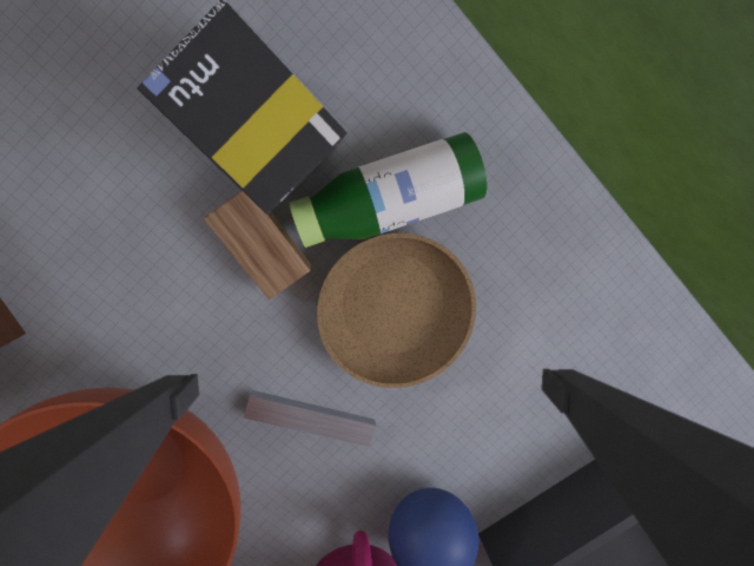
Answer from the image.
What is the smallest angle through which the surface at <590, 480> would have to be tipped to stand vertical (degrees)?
0

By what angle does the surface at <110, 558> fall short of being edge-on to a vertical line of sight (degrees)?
44

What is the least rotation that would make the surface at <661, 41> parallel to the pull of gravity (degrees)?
0

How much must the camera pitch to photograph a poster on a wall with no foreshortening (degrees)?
75

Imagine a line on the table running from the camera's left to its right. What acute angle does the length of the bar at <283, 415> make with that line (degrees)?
18

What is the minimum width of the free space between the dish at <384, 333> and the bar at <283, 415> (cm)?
4

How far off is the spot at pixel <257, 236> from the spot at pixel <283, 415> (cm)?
13

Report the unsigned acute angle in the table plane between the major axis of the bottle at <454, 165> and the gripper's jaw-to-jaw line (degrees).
17

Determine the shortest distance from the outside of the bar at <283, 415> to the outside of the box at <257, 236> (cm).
8

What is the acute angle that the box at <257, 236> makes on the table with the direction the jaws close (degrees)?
56

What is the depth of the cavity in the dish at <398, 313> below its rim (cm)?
2

